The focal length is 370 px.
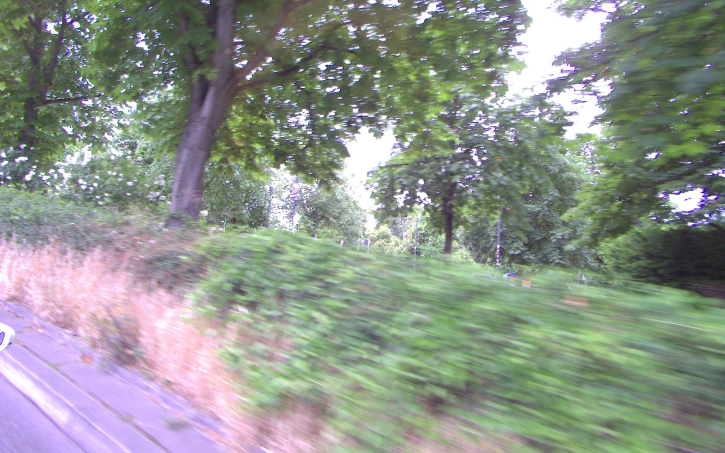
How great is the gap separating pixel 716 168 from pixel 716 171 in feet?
0.44

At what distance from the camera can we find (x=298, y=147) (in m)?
8.34

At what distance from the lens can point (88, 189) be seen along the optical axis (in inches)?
251

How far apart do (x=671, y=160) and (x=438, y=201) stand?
7.79 metres

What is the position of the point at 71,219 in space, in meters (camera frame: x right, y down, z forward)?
(-3.64, -0.21, 4.63)

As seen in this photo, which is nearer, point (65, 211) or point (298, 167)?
point (65, 211)

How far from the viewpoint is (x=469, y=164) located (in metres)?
9.72

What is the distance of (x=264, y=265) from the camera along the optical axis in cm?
281

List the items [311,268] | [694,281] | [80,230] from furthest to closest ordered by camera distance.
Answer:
[694,281], [80,230], [311,268]

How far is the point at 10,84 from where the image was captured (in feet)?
27.5

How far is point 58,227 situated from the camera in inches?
178

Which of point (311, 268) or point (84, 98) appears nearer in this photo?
point (311, 268)

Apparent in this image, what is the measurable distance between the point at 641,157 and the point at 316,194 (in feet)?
61.9

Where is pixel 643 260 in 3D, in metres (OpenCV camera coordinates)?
(9.19, 0.76, 12.26)

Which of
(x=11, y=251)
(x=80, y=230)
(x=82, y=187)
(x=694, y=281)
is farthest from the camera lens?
(x=694, y=281)

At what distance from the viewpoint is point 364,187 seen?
9723 millimetres

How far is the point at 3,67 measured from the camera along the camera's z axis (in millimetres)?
8840

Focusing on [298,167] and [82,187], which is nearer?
[82,187]

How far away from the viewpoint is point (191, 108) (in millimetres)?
5440

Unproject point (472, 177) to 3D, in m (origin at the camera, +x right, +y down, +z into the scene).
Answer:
(2.82, -1.50, 9.73)

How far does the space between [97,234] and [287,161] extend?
4.43 m

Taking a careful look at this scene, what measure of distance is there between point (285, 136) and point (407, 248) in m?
35.0

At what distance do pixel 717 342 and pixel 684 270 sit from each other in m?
1.99
